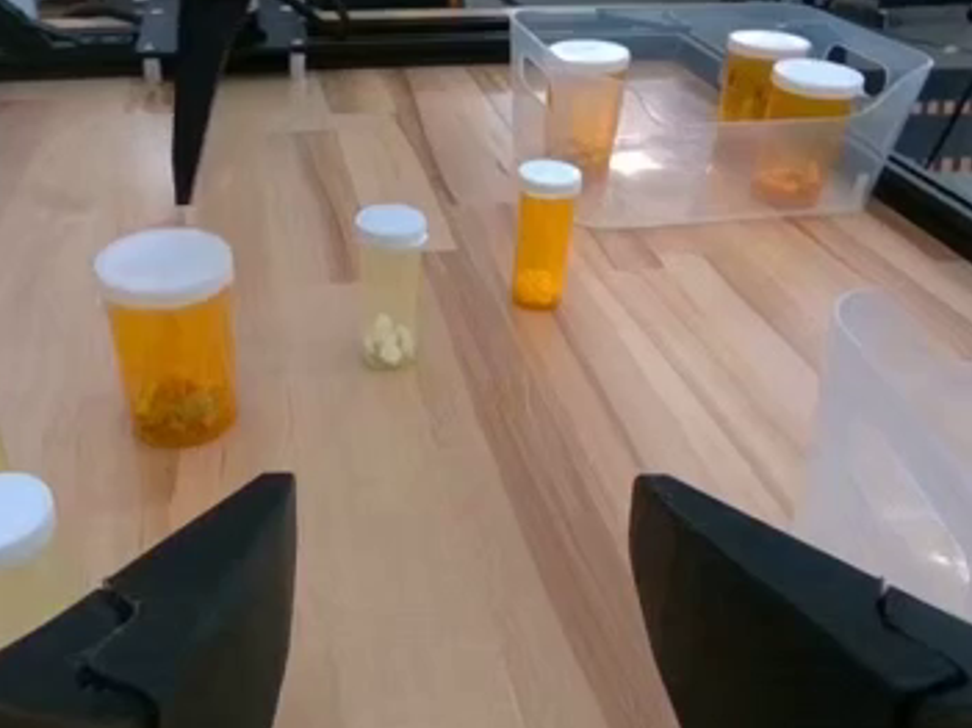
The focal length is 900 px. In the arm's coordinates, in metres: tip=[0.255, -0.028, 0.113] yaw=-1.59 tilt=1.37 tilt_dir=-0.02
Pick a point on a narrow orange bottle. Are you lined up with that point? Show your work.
Narrow orange bottle: pixel (544, 236)
Going straight down, the gripper lands: below the picture
Error right in the picture ≈ 0.055 m
Error up in the picture ≈ 0.276 m
Picture right, in the arm's axes = (cos(yaw), sin(yaw)) = (cos(-1.59), sin(-1.59)) = (-0.019, -1.000)
Picture up, in the arm's axes = (-sin(yaw), cos(yaw)) = (1.000, -0.019)
Move = error right * picture right + error up * picture up = 0.055 * (-0.019, -1.000) + 0.276 * (1.000, -0.019) = (0.275, -0.060) m
Target = tip + move = (0.255, -0.028) + (0.275, -0.060) = (0.530, -0.088) m
Length of the move = sqrt(0.275^2 + (-0.060)^2) = 0.281 m
Lined up (within 0.02 m)? 0.281 >= 0.02, so no
